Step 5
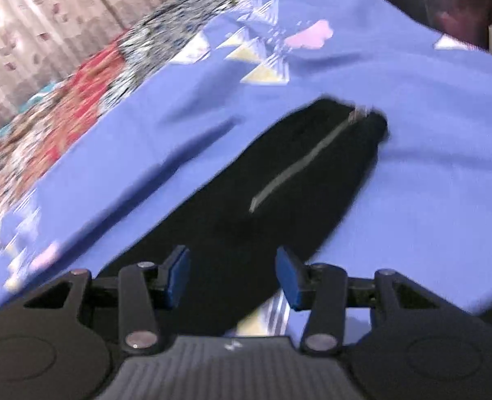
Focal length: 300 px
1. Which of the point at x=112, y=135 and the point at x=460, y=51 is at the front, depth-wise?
The point at x=460, y=51.
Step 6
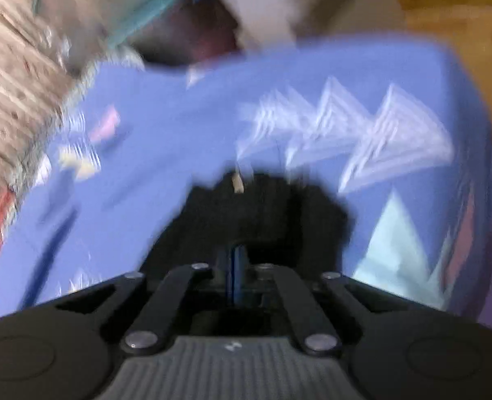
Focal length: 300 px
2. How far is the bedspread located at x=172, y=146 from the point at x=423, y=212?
30.0 centimeters.
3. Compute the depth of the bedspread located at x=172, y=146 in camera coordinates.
37.5 centimeters.
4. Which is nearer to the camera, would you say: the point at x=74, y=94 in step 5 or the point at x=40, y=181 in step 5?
The point at x=40, y=181 in step 5.
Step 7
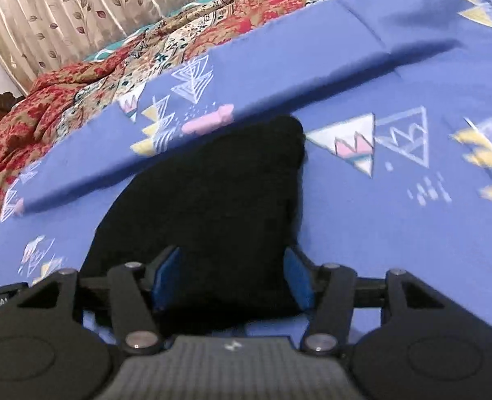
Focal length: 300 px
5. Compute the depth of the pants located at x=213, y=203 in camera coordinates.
23.8 centimeters.
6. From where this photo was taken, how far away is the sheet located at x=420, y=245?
18.3 centimeters.
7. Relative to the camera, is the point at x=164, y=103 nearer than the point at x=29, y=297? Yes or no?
No.
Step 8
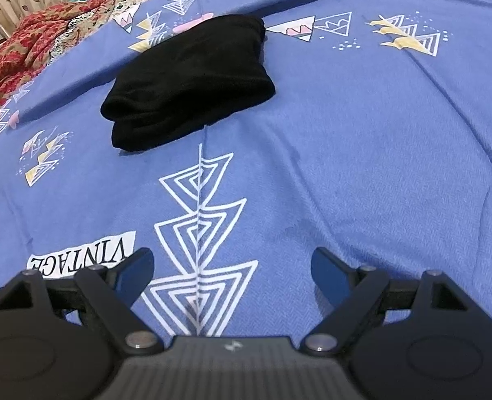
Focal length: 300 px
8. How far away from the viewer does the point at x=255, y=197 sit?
22.1 centimeters.
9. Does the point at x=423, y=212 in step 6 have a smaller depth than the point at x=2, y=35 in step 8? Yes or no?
Yes.
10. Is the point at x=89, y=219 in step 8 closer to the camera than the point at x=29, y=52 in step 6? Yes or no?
Yes.
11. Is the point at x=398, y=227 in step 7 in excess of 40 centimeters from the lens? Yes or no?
No.
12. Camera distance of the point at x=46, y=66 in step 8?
66.8 centimeters.
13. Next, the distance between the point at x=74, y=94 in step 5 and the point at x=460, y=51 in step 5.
72.0 centimeters.
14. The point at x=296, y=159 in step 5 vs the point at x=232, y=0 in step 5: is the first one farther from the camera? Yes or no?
No.
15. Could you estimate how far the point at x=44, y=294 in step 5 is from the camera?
7.1 centimeters.
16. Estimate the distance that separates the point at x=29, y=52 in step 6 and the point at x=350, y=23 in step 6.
125.8 centimeters.
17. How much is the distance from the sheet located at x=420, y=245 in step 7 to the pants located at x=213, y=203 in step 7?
15.8 centimeters.
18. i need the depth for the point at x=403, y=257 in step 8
15.0 centimeters.
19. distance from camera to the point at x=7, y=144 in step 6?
100.2 centimeters.
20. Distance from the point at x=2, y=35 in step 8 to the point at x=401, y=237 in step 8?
183.5 centimeters.
